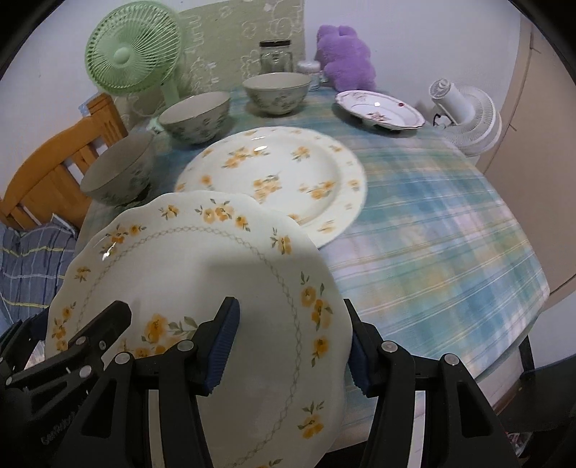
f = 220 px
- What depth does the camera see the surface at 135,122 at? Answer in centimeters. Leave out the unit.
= 47.2
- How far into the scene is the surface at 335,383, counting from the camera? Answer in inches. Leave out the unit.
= 3.0
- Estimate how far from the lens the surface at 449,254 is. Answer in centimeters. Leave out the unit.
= 19.7
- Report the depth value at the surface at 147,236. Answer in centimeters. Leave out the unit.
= 14.5
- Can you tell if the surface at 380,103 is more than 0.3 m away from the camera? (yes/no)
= yes
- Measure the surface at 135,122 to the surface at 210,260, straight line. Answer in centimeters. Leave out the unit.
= 64.5
